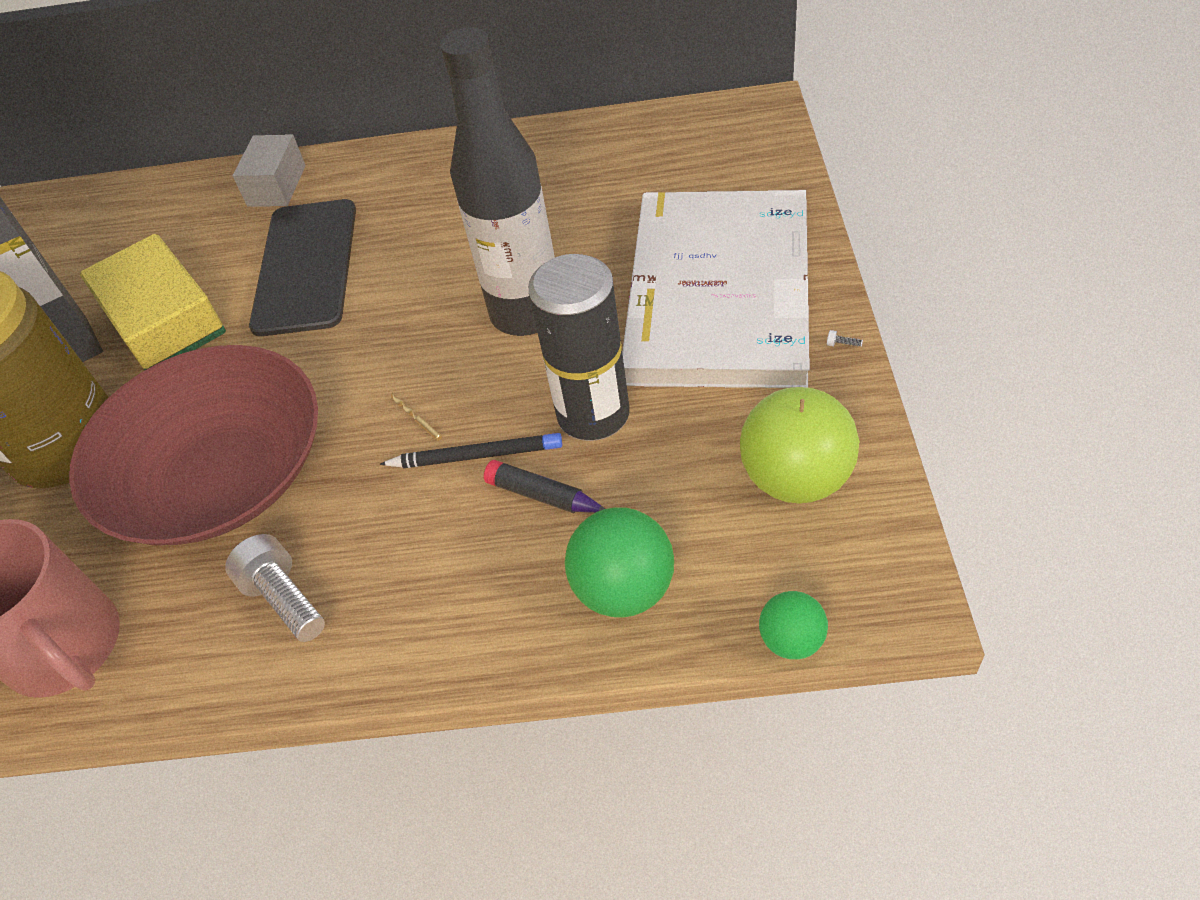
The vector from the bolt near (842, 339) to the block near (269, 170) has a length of 0.523 m.
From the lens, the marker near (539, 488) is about 0.682 m away.
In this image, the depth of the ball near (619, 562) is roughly 0.587 m.
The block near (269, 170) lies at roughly 0.902 m from the camera.
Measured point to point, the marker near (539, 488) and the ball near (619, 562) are 0.115 m apart.
